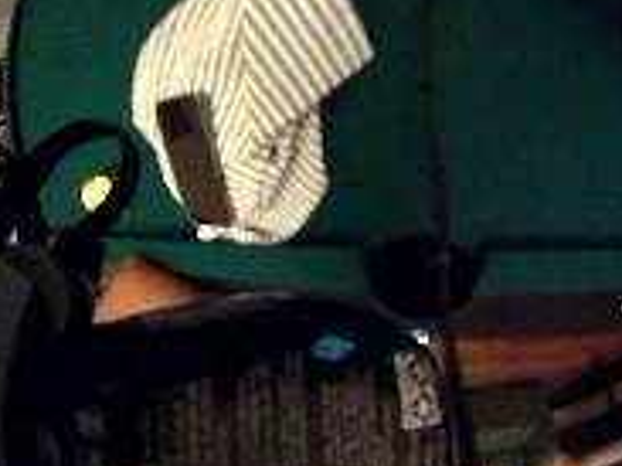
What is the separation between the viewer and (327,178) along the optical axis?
10.55 inches

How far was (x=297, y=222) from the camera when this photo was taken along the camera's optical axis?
29.8 centimetres

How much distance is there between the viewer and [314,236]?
311 millimetres

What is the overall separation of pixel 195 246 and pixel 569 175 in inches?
17.22

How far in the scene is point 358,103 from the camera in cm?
22.3

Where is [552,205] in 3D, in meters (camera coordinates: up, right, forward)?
(0.024, 0.234, 0.201)

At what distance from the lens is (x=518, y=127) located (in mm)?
183

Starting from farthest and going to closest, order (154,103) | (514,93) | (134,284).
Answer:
(134,284) → (154,103) → (514,93)

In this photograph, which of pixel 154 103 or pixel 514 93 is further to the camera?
pixel 154 103

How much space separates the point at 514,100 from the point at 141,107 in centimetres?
38.2

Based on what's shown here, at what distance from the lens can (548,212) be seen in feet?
0.672

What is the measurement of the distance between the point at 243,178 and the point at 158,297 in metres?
0.225

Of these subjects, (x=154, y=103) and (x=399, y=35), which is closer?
(x=399, y=35)

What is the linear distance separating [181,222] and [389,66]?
12.97 inches

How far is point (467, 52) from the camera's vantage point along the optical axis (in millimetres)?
168

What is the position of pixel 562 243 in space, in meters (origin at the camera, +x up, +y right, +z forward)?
(-0.015, 0.264, 0.211)

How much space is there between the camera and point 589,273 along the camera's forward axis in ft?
0.592

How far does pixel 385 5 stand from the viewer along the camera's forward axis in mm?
170

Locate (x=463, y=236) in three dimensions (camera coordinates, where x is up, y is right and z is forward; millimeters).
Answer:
(-5, 152, 250)

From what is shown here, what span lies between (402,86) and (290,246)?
193 mm

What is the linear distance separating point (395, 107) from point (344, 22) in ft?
0.282

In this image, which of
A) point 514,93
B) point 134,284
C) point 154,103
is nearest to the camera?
point 514,93

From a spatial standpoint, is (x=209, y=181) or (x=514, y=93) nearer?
(x=514, y=93)
